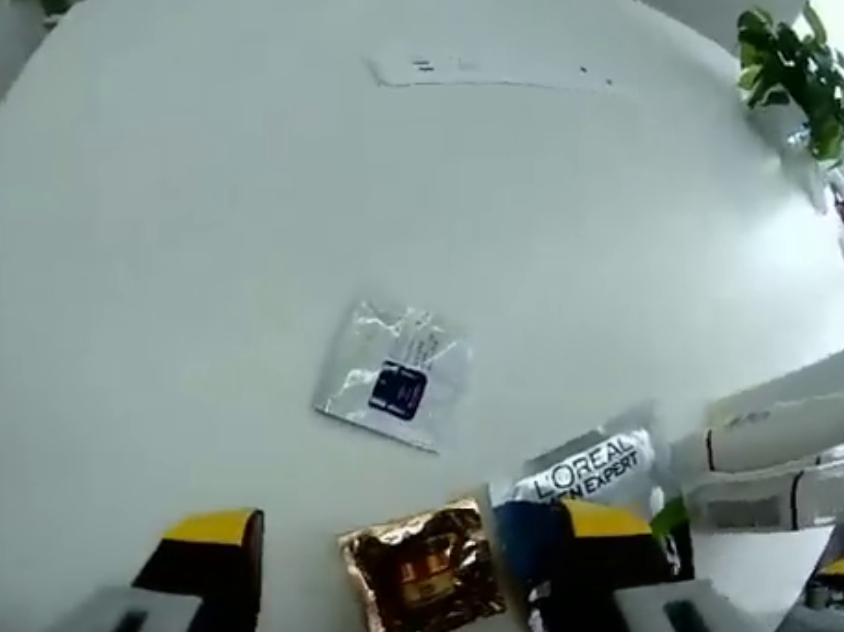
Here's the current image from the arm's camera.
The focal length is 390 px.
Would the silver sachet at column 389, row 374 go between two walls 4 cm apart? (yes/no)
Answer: no
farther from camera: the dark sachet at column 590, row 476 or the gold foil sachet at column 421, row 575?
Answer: the dark sachet
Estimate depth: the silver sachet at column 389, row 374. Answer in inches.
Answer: 7.0 in
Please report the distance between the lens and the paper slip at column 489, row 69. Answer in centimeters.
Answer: 28.4 cm
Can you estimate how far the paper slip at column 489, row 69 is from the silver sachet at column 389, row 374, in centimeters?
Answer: 29.0 cm
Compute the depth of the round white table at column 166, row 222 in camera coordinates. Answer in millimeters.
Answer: 193 mm
